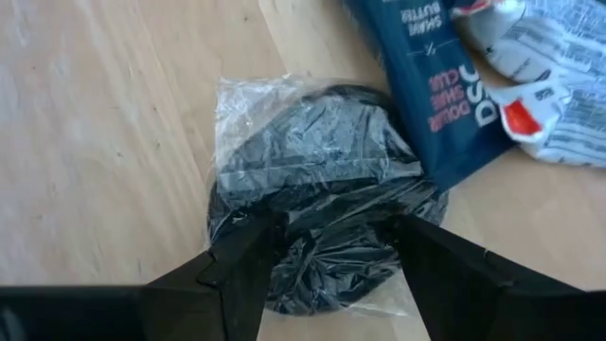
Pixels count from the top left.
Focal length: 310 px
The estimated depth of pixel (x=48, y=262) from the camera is 12.0 centimetres.
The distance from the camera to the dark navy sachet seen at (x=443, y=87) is 11.0 centimetres.
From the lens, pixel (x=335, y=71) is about 12.9 centimetres away.
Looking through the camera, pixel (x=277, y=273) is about 11.0 centimetres away.
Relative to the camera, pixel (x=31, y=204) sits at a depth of 12.2 centimetres.
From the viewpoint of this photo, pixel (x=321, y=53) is 13.0 centimetres away.
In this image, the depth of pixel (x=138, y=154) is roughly 12.5 centimetres.
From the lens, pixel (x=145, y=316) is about 3.6 centimetres away.
